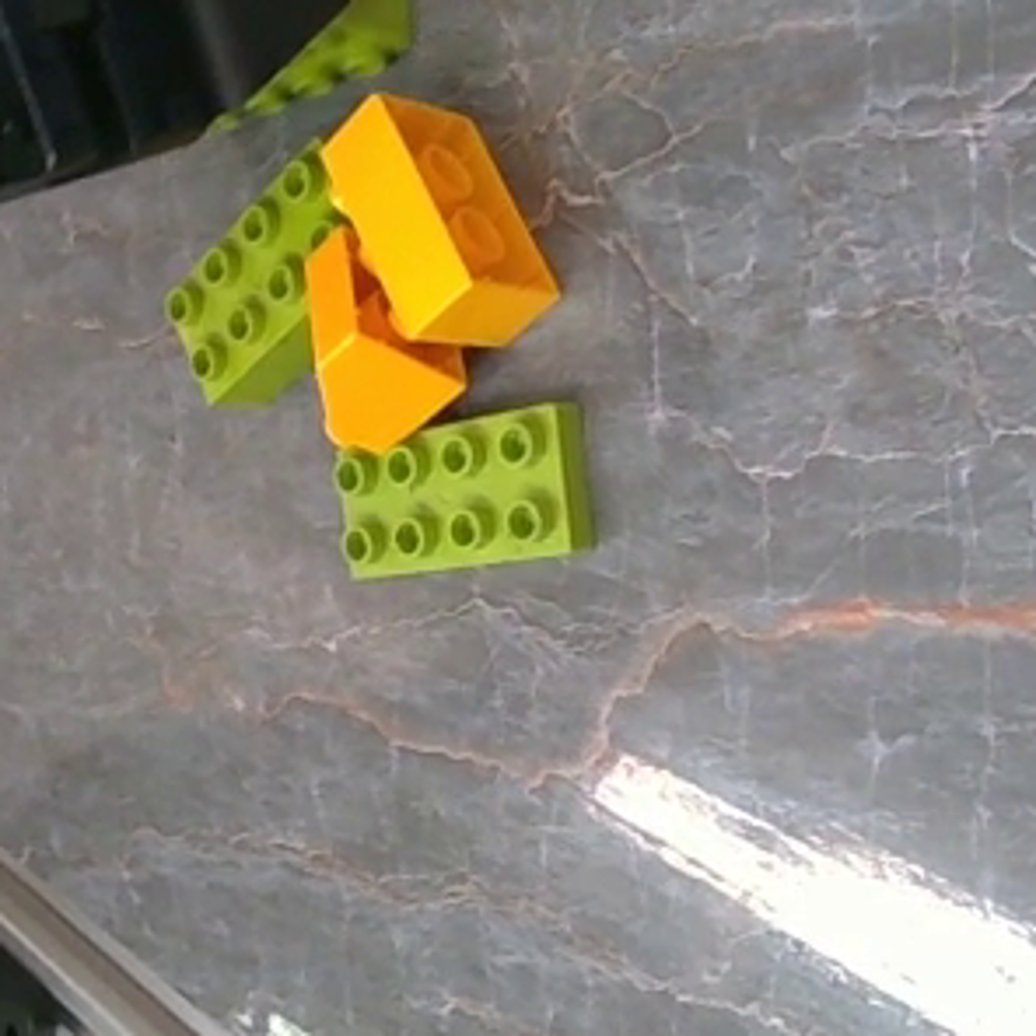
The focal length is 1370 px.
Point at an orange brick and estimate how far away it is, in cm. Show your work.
Pixel: (435, 218)
Edges: (370, 98), (496, 345)
Span in pixels = sqrt((496 - 370)**2 + (345 - 98)**2) = 277 px
Real span ~ 5.6 cm
Depth = focal length * real span / span in pixels = 1370 * 5.6 / 277 = 27.7 cm
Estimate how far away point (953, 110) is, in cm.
23.4
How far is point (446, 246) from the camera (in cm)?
26.9
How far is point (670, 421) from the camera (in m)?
0.276
